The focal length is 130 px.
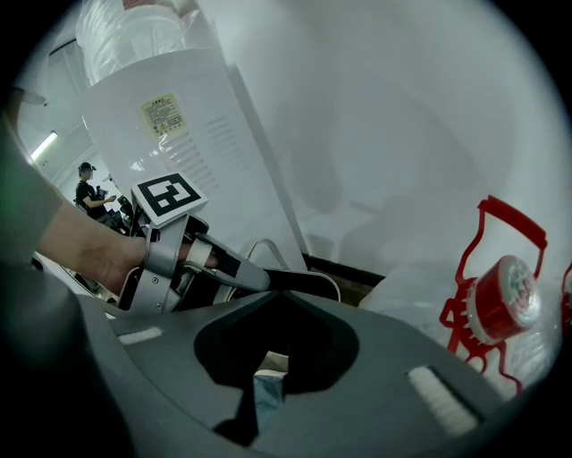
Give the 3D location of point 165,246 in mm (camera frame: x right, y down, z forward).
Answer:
(-99, 15, 88)

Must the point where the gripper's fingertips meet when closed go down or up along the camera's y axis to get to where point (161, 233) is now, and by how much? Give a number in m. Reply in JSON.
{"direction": "up", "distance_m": 0.048}

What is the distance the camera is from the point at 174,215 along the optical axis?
0.101 meters

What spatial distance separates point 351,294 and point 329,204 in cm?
38.9

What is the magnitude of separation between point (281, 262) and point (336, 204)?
0.255m

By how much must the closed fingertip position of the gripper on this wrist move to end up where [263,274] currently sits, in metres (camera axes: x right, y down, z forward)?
(-0.021, 0.004, 0.052)

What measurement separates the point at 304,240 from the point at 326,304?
0.432 m

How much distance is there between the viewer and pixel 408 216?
0.222 meters

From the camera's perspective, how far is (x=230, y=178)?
24.9 cm

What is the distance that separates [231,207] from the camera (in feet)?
0.873

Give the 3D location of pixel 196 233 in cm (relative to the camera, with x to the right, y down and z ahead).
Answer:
(-9.2, 0.5, 12.3)

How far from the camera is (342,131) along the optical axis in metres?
0.193

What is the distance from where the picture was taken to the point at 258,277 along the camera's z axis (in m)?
0.152

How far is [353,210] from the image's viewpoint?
11.79 inches

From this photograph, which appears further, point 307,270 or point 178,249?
point 307,270

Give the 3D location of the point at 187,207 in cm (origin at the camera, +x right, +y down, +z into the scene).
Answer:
(-9.6, -1.9, 11.2)

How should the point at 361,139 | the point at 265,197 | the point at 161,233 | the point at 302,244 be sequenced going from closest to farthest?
1. the point at 161,233
2. the point at 361,139
3. the point at 265,197
4. the point at 302,244

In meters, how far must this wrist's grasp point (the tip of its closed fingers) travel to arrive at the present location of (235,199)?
0.222

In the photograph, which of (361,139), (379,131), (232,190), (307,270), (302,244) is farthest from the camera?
(307,270)

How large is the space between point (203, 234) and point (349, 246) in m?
0.392

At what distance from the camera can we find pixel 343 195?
287 millimetres

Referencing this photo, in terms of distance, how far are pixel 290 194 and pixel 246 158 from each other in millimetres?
160

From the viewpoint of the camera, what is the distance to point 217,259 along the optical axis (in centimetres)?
13.2

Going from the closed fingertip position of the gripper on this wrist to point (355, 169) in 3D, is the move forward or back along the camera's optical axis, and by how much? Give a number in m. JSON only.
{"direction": "forward", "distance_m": 0.125}

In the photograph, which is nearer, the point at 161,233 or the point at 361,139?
the point at 161,233

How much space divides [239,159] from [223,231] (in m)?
0.153

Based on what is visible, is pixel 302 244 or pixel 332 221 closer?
pixel 332 221
